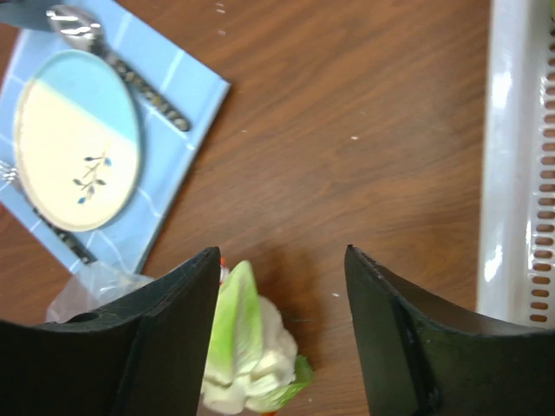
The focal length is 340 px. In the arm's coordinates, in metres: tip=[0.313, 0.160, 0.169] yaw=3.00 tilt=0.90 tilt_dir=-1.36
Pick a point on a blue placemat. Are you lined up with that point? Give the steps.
Blue placemat: pixel (122, 243)
Going straight down, the gripper lands at: (356, 225)
Error right in the image ≈ -0.269 m
Error up in the image ≈ -0.029 m
Image right, in the arm's axes = (cos(yaw), sin(yaw)) = (cos(3.00), sin(3.00)) = (-0.990, 0.141)
Image up, in the arm's axes = (-sin(yaw), cos(yaw)) = (-0.141, -0.990)
Move = error right × image right + error up × image up = -0.269 × (-0.990, 0.141) + (-0.029) × (-0.141, -0.990) = (0.270, -0.009) m
Goal = tip + move = (0.313, 0.160) + (0.270, -0.009) = (0.583, 0.151) m
Length of the move = √(0.270² + (-0.009)²) = 0.270 m
Lined up (within 0.02 m)? 0.270 ≥ 0.02, so no
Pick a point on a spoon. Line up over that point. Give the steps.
Spoon: pixel (81, 30)
Going straight down, the gripper lands at: (356, 225)
Error right in the image ≈ -0.290 m
Error up in the image ≈ 0.205 m
Image right, in the arm's axes = (cos(yaw), sin(yaw)) = (cos(3.00), sin(3.00)) = (-0.990, 0.141)
Image up, in the arm's axes = (-sin(yaw), cos(yaw)) = (-0.141, -0.990)
Move = error right × image right + error up × image up = -0.290 × (-0.990, 0.141) + 0.205 × (-0.141, -0.990) = (0.258, -0.244) m
Goal = tip + move = (0.313, 0.160) + (0.258, -0.244) = (0.571, -0.084) m
Length of the move = √(0.258² + (-0.244)²) = 0.355 m
Lined up already (within 0.02 m)? 0.355 ≥ 0.02, so no
